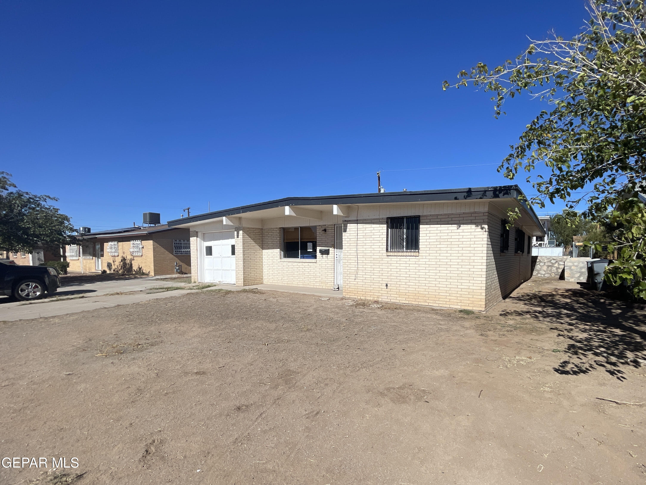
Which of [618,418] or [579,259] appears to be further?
[579,259]

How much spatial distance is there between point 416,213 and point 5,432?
852cm

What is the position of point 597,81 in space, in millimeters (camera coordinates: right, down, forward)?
(4712, -2760, 5895)

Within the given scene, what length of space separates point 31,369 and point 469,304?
8555 millimetres

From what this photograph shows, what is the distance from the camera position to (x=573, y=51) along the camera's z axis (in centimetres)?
610

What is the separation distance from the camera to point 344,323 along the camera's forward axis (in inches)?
292

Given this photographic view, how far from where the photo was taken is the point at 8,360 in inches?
200

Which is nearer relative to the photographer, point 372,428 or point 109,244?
point 372,428

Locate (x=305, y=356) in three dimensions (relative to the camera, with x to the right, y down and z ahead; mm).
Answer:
(-260, 1727, 5203)

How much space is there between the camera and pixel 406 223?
31.2 ft

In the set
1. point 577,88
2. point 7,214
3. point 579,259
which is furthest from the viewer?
point 579,259

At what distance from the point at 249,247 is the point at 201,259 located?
3.41 meters

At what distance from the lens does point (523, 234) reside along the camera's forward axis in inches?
635

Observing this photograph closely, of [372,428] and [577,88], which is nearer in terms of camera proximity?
[372,428]

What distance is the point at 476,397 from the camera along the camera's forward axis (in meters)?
3.79

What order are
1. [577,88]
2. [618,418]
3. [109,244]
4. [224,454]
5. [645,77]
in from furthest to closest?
1. [109,244]
2. [577,88]
3. [645,77]
4. [618,418]
5. [224,454]

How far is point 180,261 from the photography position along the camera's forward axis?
22.6 metres

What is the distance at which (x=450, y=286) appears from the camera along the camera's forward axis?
28.9ft

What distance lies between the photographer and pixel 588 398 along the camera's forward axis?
3.73m

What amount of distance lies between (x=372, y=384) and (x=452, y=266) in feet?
17.9

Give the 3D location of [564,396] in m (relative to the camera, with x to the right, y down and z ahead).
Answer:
(2.67, 1.70, 3.79)

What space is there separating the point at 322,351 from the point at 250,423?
225cm

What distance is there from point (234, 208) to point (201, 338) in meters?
7.42
